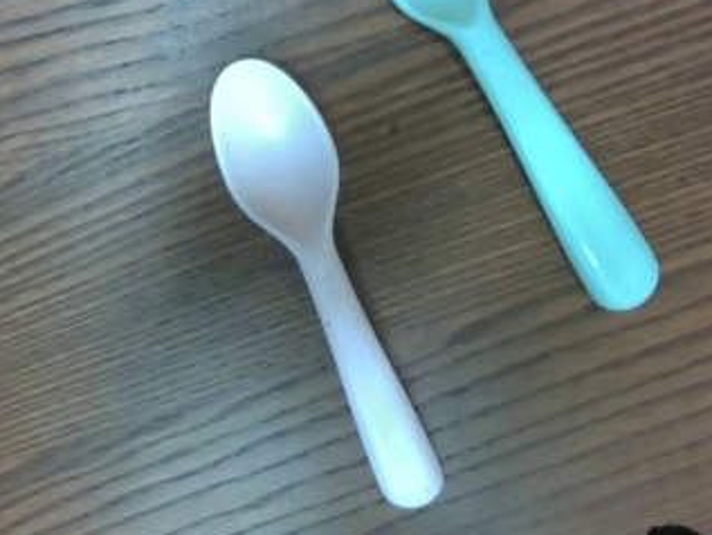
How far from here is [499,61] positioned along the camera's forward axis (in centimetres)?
20.8

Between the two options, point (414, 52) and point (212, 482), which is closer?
point (414, 52)

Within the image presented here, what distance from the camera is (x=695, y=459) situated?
0.885 ft

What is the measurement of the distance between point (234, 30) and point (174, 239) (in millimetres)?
64

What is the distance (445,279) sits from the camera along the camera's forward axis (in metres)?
0.237

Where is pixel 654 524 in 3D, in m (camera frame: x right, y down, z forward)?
(0.109, 0.095, 0.277)

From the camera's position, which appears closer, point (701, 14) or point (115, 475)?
point (701, 14)

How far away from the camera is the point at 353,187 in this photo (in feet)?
0.732

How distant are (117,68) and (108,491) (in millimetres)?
143

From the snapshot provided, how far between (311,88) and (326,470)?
129mm

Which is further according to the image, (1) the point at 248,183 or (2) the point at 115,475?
(2) the point at 115,475

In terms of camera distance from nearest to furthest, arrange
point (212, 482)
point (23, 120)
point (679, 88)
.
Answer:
point (23, 120), point (679, 88), point (212, 482)

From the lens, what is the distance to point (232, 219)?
0.221 metres

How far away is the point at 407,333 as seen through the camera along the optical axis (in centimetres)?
24.0

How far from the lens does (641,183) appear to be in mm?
235

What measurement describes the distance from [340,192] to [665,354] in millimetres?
124

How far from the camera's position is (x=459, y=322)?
24.2cm

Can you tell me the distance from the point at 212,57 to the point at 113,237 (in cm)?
6.2

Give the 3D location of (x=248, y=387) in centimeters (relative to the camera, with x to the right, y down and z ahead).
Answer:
(-3.6, 4.0, 24.0)

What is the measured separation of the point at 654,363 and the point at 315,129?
0.463 ft

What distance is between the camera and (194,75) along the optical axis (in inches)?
8.16

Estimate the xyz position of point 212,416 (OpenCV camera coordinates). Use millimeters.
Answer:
(-49, 51, 241)

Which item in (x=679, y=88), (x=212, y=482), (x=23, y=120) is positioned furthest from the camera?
(x=212, y=482)
